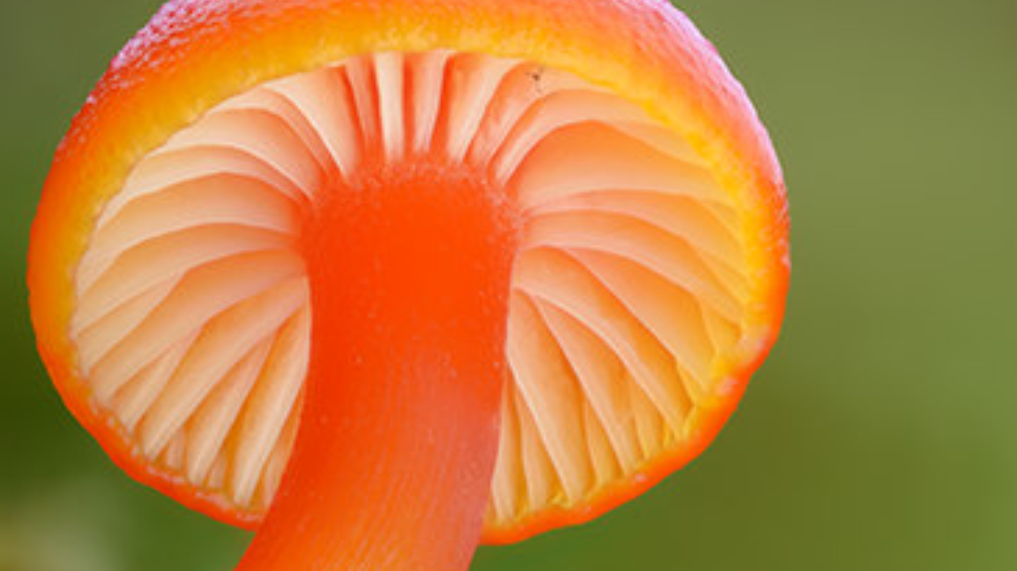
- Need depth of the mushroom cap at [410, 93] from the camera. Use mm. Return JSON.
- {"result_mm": 63}
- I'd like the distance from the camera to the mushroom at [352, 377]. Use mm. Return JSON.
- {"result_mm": 62}
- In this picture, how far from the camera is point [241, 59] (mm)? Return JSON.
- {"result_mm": 57}
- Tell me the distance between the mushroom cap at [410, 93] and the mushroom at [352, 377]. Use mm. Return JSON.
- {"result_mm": 7}
